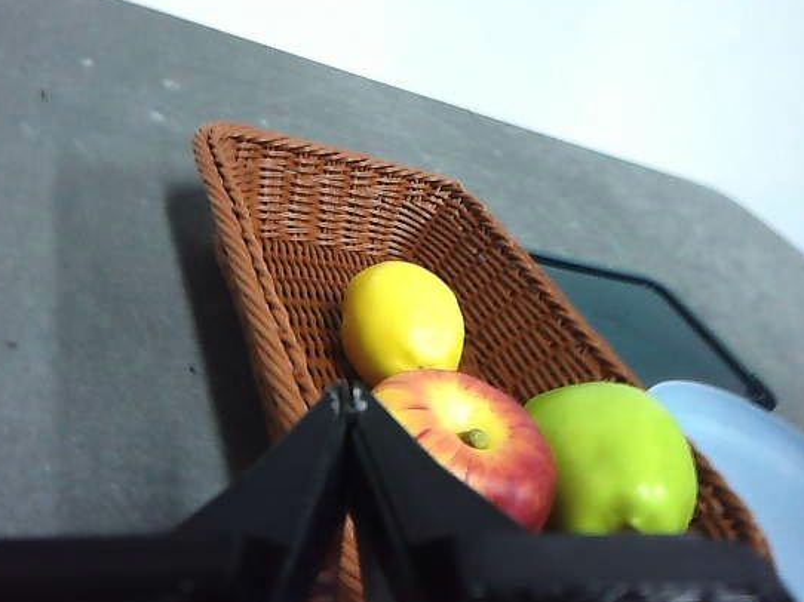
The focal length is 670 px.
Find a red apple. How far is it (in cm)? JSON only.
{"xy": [463, 420], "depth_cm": 22.2}
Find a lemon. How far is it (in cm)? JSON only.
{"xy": [404, 323], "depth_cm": 29.0}
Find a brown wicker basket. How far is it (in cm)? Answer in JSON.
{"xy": [309, 212], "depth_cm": 41.2}
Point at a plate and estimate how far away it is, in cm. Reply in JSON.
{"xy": [757, 450], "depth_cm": 44.7}
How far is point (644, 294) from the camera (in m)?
0.601
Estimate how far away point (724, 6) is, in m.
0.891
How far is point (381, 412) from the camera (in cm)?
11.5
